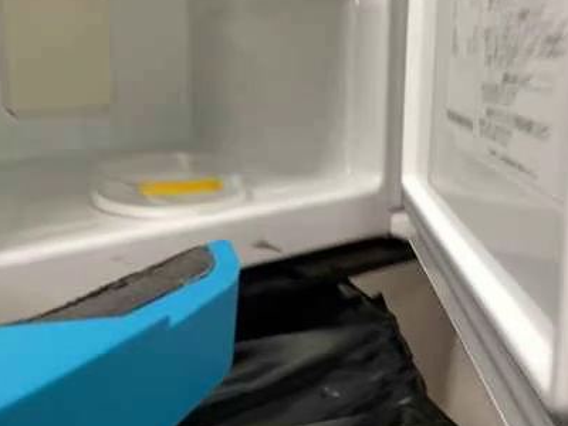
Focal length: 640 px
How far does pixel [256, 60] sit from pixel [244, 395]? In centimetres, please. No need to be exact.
28 centimetres.
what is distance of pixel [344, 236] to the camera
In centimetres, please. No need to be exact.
43 centimetres.
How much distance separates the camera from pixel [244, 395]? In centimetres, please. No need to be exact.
36 centimetres.
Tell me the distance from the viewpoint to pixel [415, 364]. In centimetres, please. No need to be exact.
40 centimetres.
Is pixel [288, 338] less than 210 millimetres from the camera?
No.
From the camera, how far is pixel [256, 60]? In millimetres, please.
531 millimetres.
